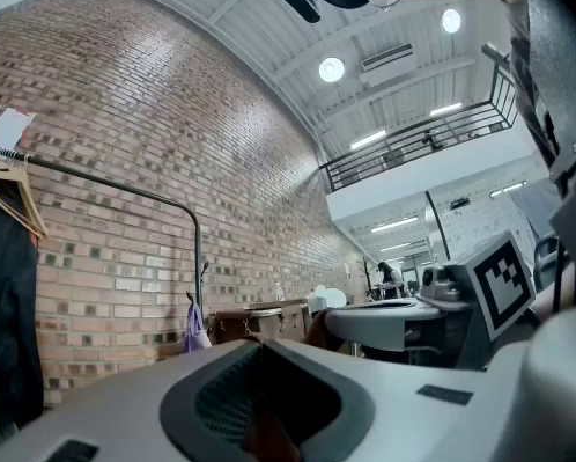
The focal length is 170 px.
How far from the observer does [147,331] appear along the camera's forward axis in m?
0.542

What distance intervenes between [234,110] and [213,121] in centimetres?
53.4

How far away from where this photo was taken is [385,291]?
11.229ft

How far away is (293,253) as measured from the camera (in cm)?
187.1

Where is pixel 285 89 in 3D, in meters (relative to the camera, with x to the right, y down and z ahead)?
(0.033, -3.656, 3.939)

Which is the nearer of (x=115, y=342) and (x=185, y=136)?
(x=115, y=342)

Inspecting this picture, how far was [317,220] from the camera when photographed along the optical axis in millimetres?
2896

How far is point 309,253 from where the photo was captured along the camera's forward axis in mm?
2238

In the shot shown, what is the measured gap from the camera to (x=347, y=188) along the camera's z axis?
375.2 cm

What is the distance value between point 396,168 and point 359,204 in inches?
41.98

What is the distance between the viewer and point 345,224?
13.006 ft

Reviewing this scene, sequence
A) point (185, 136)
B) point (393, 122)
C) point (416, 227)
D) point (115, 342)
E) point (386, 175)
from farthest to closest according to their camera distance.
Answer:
1. point (416, 227)
2. point (393, 122)
3. point (386, 175)
4. point (185, 136)
5. point (115, 342)

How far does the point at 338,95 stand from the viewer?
4366 millimetres

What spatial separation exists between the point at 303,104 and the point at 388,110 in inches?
110.61

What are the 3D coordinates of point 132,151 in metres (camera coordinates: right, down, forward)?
(-0.835, -0.474, 0.706)

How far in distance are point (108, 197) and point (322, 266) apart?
2453mm

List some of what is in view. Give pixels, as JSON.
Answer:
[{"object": "brown cloth", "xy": [275, 454]}]

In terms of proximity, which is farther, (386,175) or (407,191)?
(386,175)
